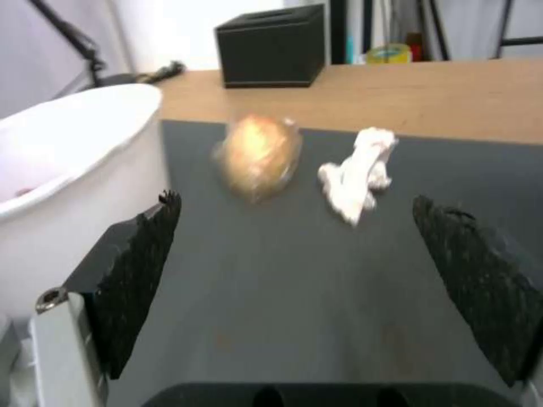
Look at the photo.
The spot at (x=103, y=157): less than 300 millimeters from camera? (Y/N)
Y

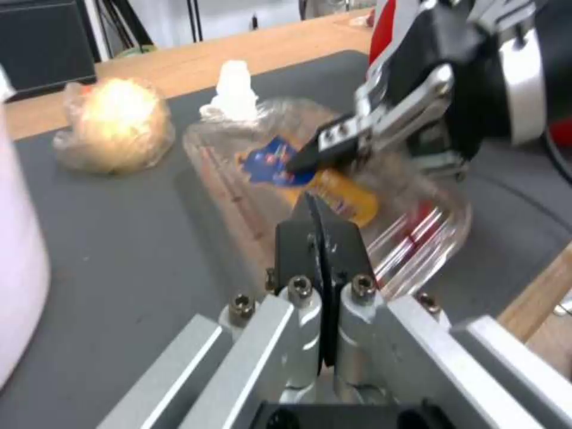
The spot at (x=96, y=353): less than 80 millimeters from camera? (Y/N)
N

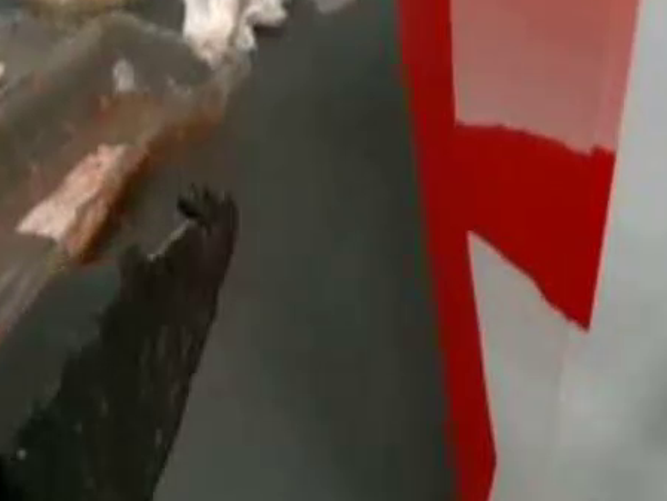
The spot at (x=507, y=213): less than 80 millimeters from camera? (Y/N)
N

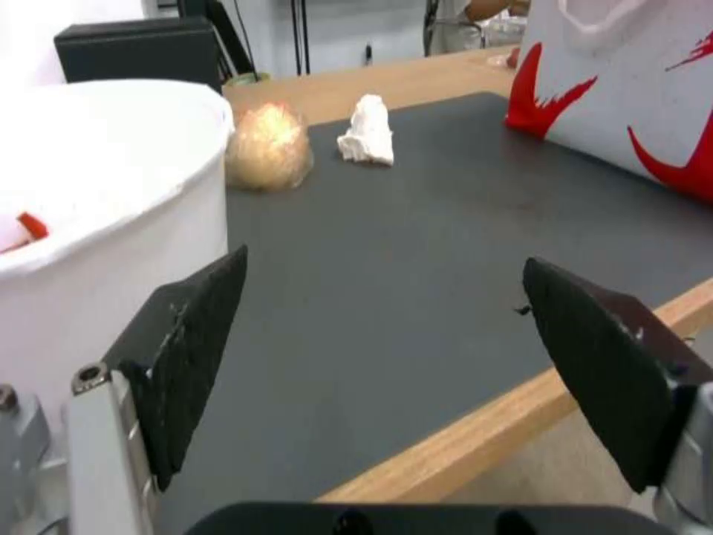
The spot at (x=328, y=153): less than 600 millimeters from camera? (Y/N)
Y

